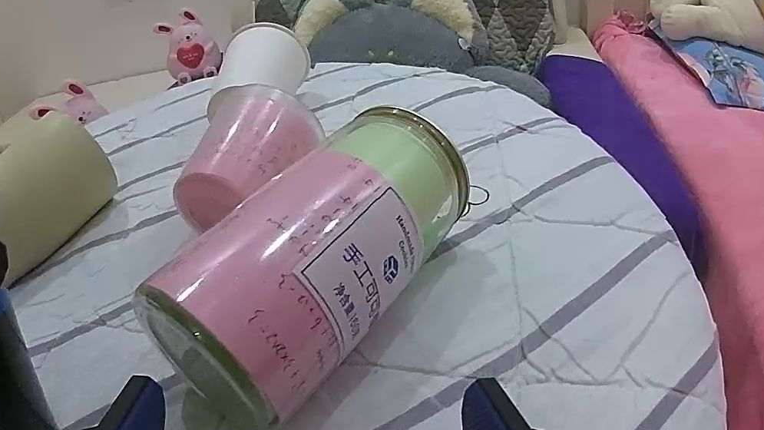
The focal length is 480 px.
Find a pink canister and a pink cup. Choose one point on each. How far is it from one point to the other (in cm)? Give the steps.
Pink canister: pixel (270, 299), depth ≈ 13.2 cm
Pink cup: pixel (262, 129), depth ≈ 22.3 cm
Offset across the image ≈ 7.6 cm
Depth offset = 22.3 − 13.2 = 9.1 cm
Straight-line distance = √(offset across the image² + depth offset²) = √(7.6² + 9.1²) = 11.9 cm
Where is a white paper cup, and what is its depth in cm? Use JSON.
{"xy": [266, 53], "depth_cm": 31.8}
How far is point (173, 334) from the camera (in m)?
0.14
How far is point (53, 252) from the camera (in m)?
0.27
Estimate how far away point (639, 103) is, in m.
0.61
